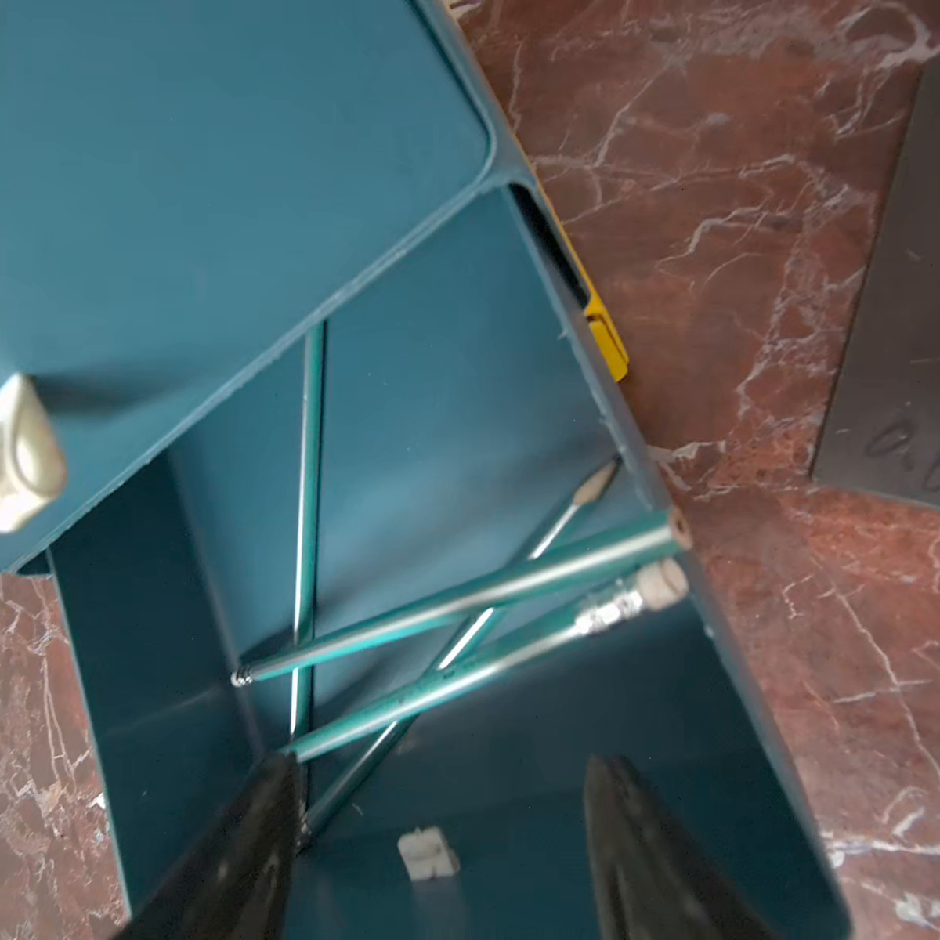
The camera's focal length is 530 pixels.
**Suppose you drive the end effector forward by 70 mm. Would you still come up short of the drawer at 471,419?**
yes

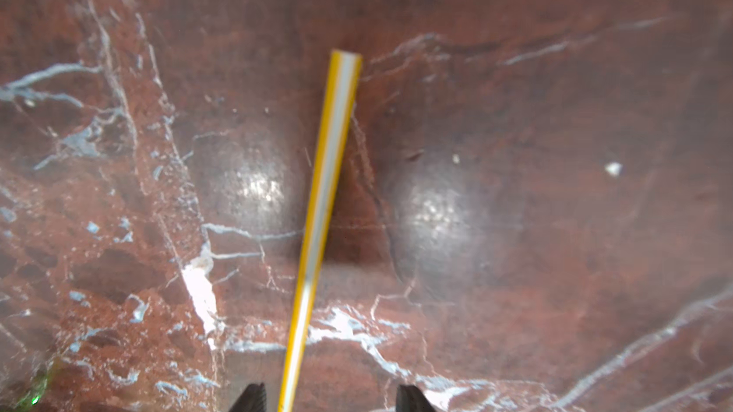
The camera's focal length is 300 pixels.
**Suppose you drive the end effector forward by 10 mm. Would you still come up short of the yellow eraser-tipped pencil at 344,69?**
yes

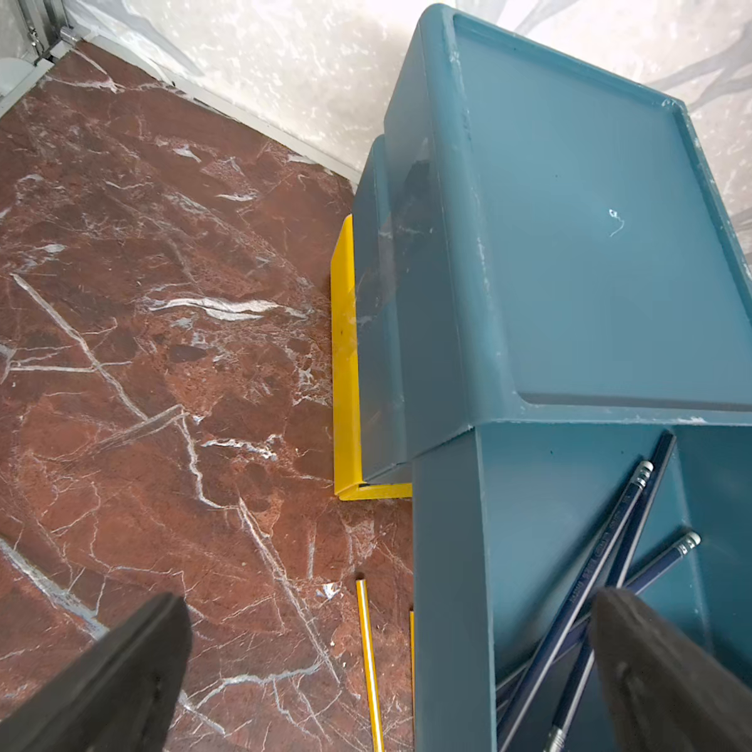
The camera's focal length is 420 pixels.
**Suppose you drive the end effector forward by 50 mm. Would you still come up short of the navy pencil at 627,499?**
yes

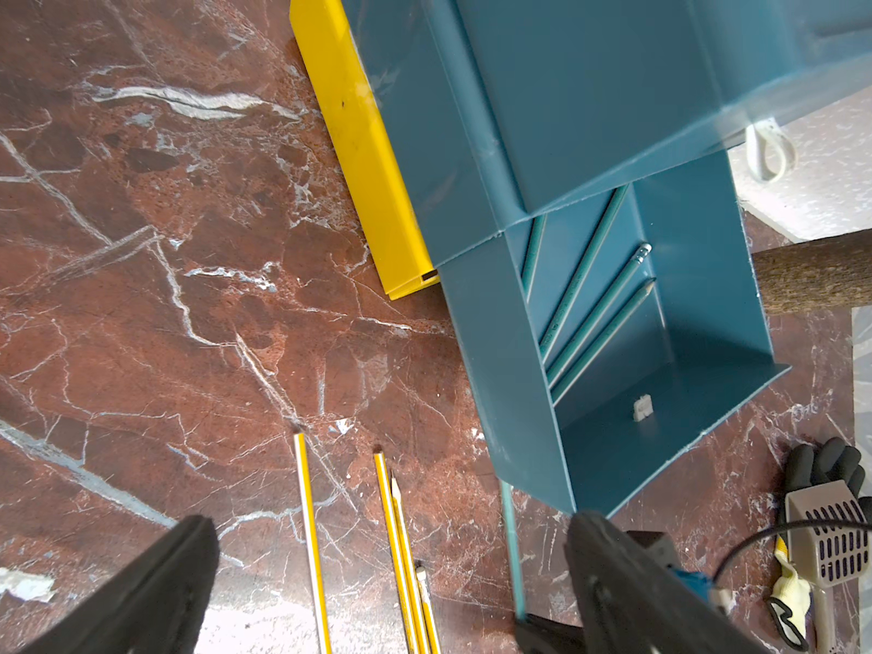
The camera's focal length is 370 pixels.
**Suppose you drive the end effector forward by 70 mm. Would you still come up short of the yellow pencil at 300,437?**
yes

